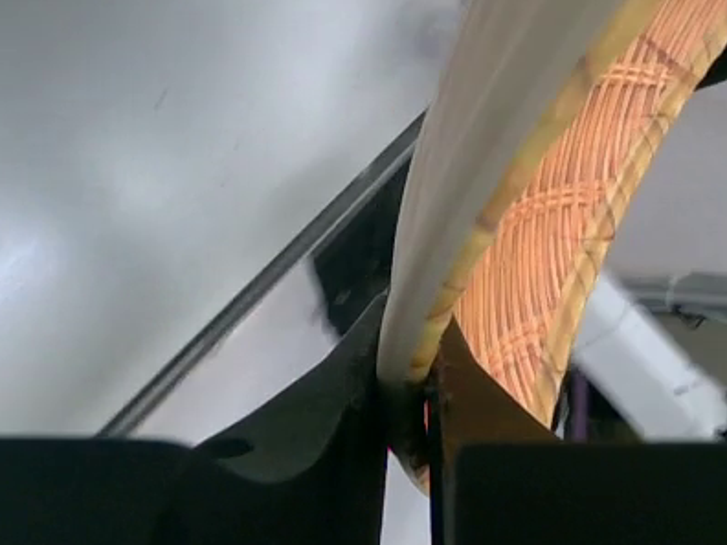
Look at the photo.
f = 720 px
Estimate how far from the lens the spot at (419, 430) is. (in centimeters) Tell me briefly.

That's 8.1 centimetres.

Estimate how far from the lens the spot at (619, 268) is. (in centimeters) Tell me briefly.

That's 84.9 centimetres.

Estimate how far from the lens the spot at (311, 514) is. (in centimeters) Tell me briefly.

That's 4.9 centimetres.

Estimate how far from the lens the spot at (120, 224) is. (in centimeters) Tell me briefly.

That's 39.3 centimetres.

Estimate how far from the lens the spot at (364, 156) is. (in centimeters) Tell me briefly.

That's 58.0 centimetres.

